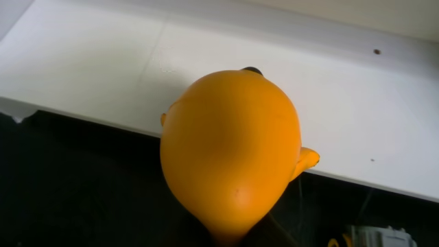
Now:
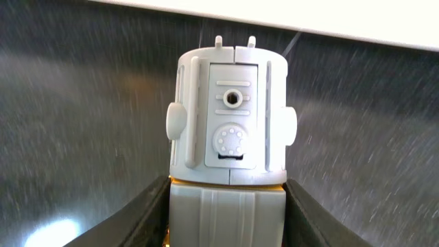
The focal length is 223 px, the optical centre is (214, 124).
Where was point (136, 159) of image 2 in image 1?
out of view
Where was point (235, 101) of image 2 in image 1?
moved
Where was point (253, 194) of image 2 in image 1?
moved
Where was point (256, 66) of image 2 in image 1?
moved
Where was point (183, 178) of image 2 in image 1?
moved
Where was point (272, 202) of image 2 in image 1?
moved
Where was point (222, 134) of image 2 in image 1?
out of view
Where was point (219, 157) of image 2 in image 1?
out of view
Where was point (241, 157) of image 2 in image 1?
out of view
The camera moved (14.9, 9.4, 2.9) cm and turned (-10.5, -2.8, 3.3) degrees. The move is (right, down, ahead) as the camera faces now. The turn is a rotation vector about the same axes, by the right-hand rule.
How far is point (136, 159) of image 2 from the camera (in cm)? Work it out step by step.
Match in image 1: out of view, so can't triangulate
Depth by eye ≈ 22.8 cm
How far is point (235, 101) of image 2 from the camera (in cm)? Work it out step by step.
Match in image 1: it moved, so can't triangulate
Depth by eye ≈ 8.3 cm
